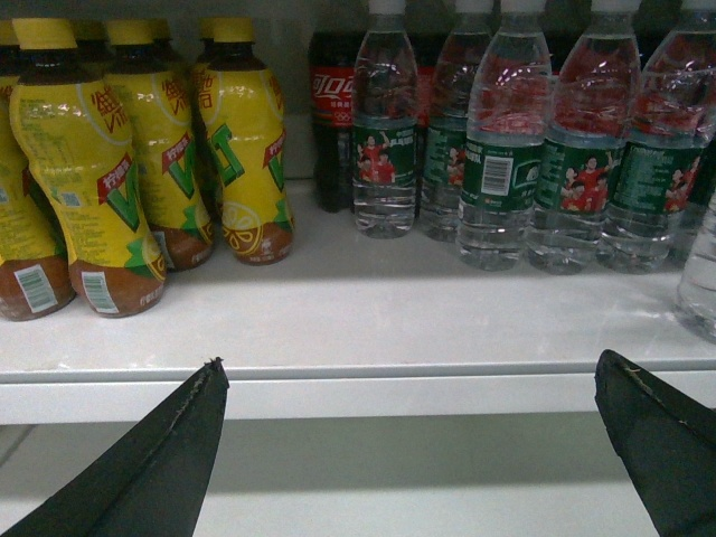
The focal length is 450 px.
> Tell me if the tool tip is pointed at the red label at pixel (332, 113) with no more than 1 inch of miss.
No.
